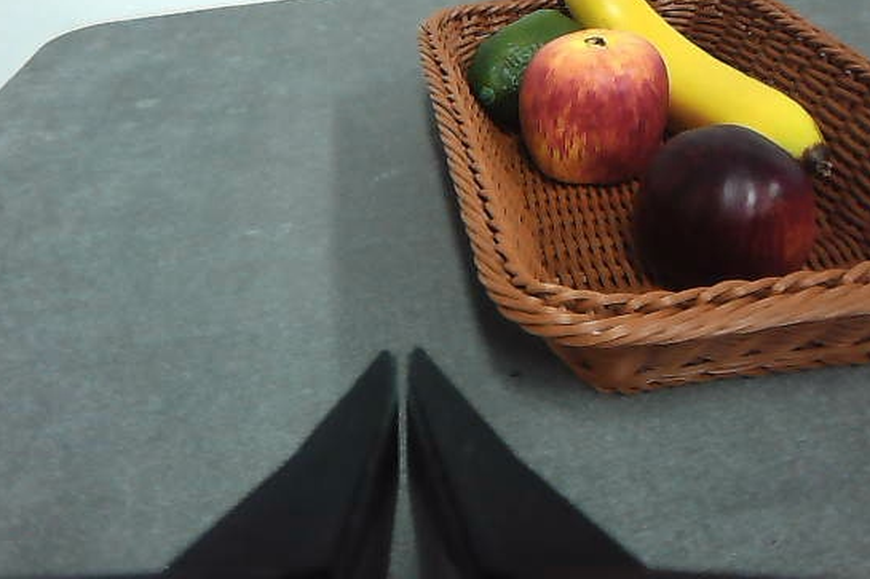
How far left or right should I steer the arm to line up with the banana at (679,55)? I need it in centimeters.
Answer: right 14.0 centimeters
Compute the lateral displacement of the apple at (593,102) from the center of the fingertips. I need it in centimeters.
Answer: right 8.3 centimeters
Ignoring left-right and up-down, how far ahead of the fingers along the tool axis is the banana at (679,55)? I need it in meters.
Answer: 0.269 meters
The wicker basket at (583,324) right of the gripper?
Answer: yes
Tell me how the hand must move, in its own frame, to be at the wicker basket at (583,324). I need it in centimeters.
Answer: right 5.1 centimeters, then down 3.7 centimeters, then forward 7.9 centimeters
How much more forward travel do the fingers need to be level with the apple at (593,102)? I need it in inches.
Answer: 8.3 inches
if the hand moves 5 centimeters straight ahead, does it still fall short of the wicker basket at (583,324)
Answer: yes
